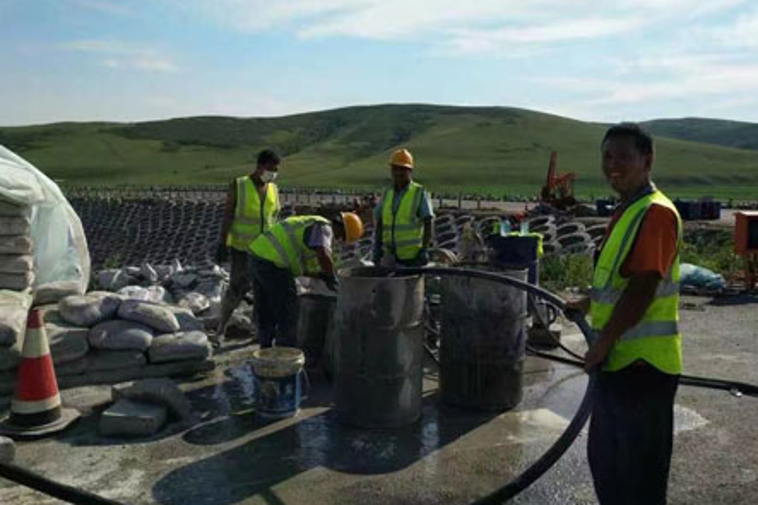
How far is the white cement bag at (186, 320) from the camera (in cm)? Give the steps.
Edges: (170, 306), (203, 329)
Real span ≈ 36.2 cm
Span in the image = √((203 − 170)² + (329 − 306)²) = 40 px
Focal length ≈ 730 px
Depth = focal length × real span / span in the image = 730 × 36.2 / 40 = 660.7 cm
